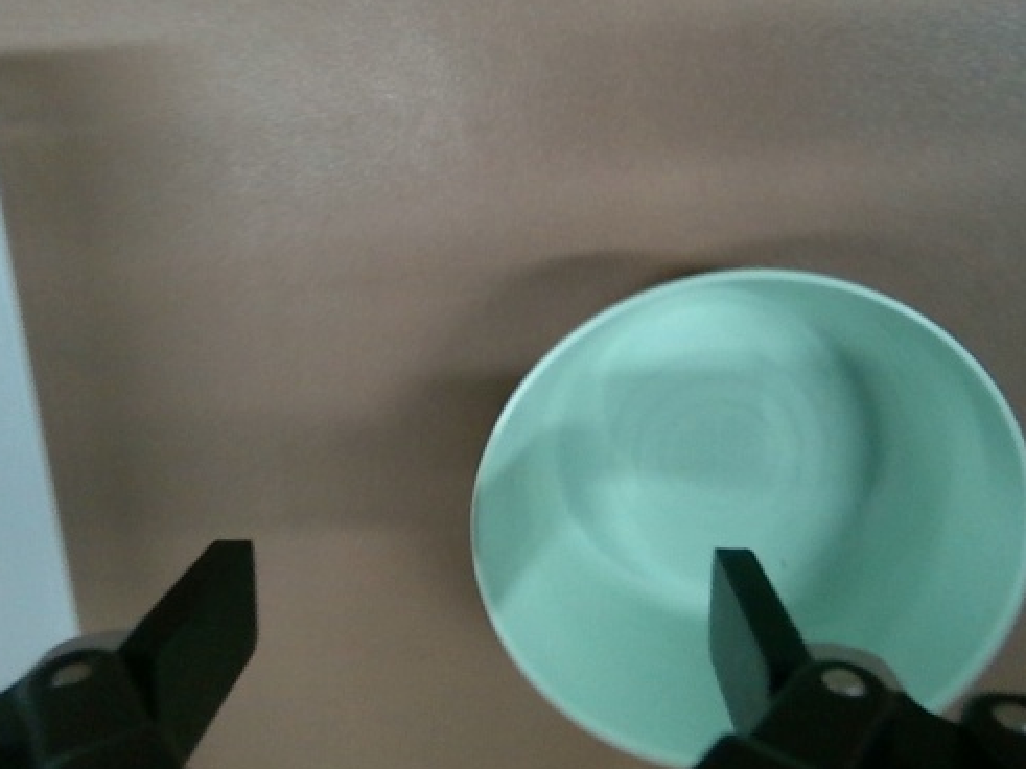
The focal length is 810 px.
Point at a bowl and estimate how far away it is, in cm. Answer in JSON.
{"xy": [782, 414], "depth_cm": 21.0}
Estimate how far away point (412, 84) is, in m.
0.202
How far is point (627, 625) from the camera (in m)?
0.215
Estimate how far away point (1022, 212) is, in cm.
19.7
